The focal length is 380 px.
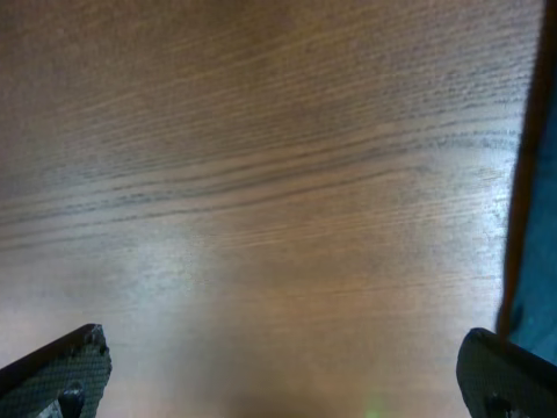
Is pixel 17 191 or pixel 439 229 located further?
pixel 17 191

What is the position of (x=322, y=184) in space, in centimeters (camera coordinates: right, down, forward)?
(2.1, -1.2, 18.4)

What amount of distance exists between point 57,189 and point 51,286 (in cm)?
9.5

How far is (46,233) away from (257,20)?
0.191 meters

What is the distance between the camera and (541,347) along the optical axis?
21.6 centimetres

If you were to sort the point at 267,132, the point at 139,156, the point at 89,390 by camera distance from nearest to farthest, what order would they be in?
the point at 89,390, the point at 267,132, the point at 139,156

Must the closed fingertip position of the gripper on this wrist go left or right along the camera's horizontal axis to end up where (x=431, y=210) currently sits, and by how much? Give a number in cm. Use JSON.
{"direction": "right", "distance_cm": 7.3}

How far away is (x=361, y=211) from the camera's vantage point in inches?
7.45

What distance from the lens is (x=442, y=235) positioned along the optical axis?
18.8 cm

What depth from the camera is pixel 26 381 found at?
6.6 centimetres

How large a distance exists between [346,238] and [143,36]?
135 millimetres

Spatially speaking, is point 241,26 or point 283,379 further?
point 283,379

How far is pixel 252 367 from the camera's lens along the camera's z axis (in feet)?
0.949

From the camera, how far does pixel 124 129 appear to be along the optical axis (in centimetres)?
18.6

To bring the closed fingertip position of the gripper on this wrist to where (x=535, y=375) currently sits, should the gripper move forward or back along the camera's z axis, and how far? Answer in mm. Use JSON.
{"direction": "back", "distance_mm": 28}

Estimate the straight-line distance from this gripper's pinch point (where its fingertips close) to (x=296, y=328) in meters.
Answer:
0.163

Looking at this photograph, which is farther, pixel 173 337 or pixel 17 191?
pixel 173 337

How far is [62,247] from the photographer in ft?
0.809

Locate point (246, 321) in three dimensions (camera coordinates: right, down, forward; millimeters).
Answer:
(-22, 76, 257)

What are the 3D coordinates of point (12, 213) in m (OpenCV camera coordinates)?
(-0.167, 0.003, 0.236)

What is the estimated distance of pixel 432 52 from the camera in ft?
0.465

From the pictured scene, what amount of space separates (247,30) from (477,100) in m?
0.096

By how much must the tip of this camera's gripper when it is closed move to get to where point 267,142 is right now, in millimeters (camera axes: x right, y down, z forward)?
(-6, -66, 81)

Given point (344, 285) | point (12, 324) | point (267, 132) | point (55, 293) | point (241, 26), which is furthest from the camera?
point (12, 324)

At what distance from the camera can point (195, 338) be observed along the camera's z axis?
279 millimetres

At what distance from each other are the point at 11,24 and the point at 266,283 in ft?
0.593

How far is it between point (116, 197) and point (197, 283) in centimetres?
7.4
